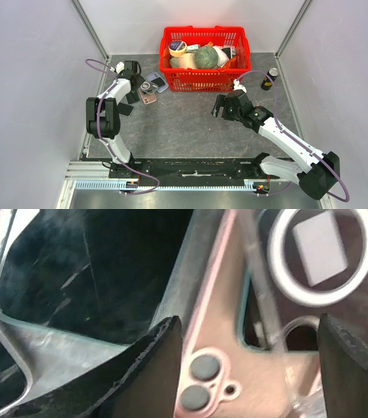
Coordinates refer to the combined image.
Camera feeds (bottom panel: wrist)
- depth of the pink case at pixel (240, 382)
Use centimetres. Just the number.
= 23
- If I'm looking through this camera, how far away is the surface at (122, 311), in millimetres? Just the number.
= 202
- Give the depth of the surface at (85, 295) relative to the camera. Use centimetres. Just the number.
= 20
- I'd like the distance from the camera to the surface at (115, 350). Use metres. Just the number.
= 0.22
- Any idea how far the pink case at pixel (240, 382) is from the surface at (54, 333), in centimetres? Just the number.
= 9
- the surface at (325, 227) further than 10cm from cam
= Yep
